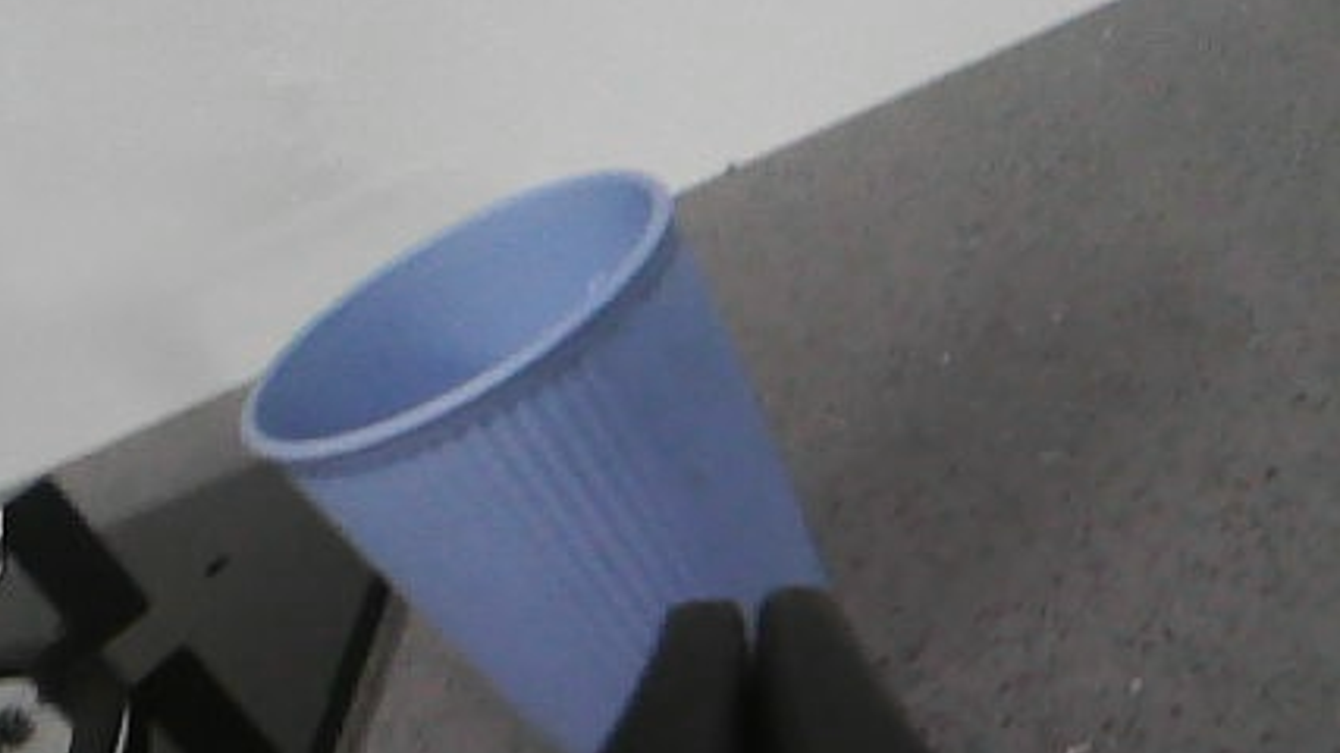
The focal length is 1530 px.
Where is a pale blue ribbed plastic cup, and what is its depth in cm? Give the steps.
Pixel: (525, 418)
Opposite edges: (392, 583), (723, 329)
Size in pixels = √((723 − 392)² + (583 − 329)²) = 417 px
Actual size ≈ 6.9 cm
Depth = focal length × actual size / size in pixels = 1530 × 6.9 / 417 = 25.3 cm
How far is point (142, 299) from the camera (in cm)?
60.9
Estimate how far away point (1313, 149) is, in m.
0.41
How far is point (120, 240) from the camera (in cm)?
59.8
